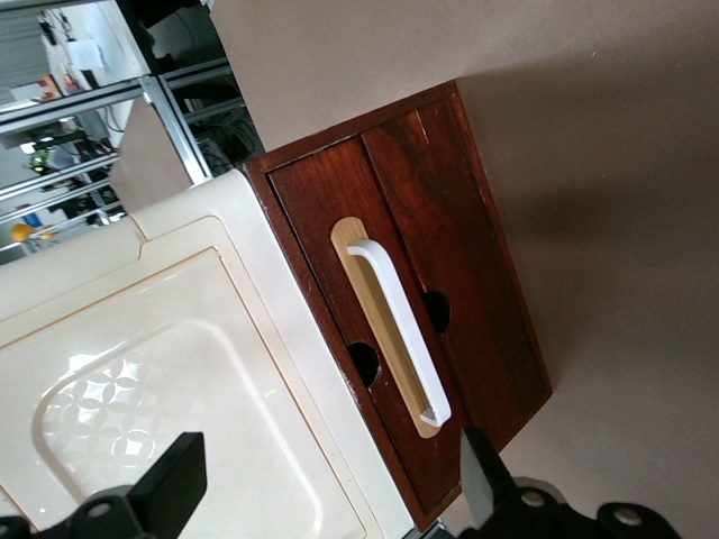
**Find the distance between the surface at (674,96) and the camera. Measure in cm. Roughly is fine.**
26 centimetres.

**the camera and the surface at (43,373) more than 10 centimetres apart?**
Yes.

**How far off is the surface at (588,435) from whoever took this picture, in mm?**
466 millimetres.

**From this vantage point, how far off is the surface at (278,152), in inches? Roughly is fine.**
12 inches.

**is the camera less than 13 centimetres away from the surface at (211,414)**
No.

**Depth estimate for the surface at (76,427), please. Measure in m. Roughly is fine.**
0.25 metres.

